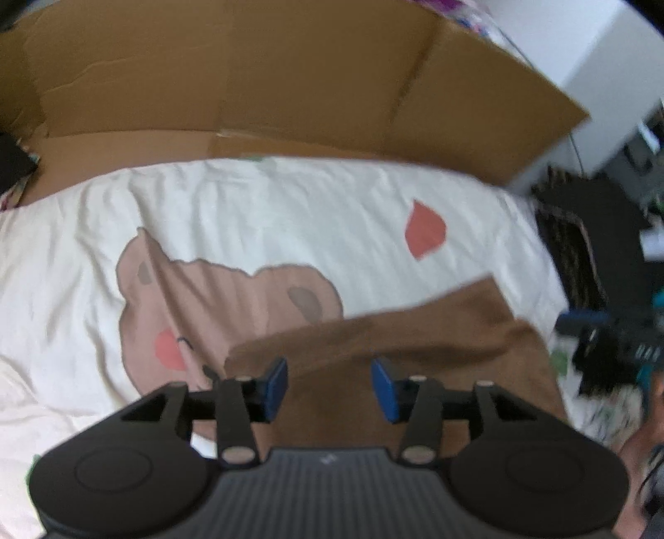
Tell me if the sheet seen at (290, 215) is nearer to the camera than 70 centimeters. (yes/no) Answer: Yes.
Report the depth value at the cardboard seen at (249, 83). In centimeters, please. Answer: 27 centimeters.
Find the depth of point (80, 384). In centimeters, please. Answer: 17 centimeters.
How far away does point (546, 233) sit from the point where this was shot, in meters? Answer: 0.36 meters.
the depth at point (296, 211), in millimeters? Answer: 296 millimeters.
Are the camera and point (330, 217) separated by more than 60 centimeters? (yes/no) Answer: No.
